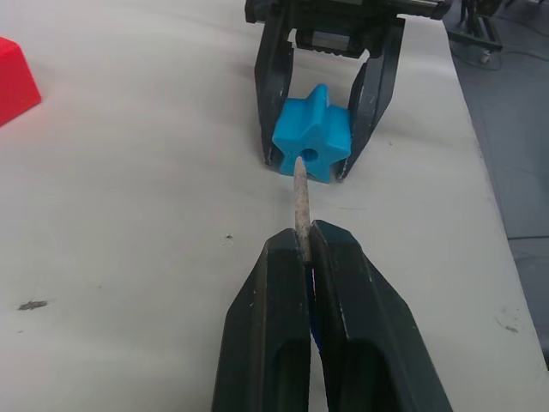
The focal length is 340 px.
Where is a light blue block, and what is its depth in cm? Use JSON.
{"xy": [313, 128], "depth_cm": 14.6}
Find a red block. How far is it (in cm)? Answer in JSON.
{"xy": [20, 94], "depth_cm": 15.8}
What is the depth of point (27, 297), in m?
0.11
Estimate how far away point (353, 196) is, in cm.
15.9
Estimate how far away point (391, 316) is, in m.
0.06
